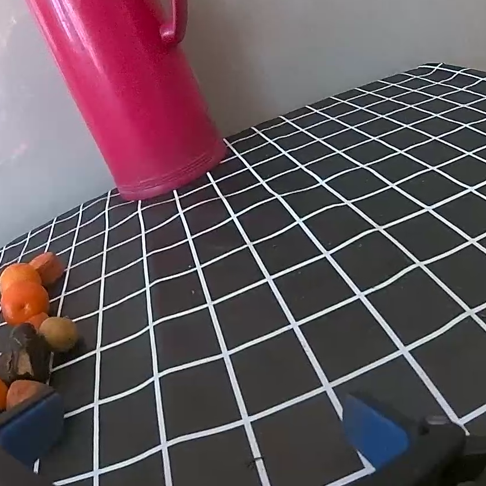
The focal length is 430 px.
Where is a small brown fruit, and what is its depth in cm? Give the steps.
Pixel: (58, 331)
Edge pixels: (49, 317), (72, 348)
Apparent size = √((72 − 49)² + (348 − 317)²) = 39 px
Actual size ≈ 2.5 cm
Distance = focal length × actual size ÷ apparent size = 430 × 2.5 ÷ 39 = 27.6 cm
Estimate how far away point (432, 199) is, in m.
0.255
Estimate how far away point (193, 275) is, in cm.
29.4
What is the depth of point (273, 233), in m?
0.298
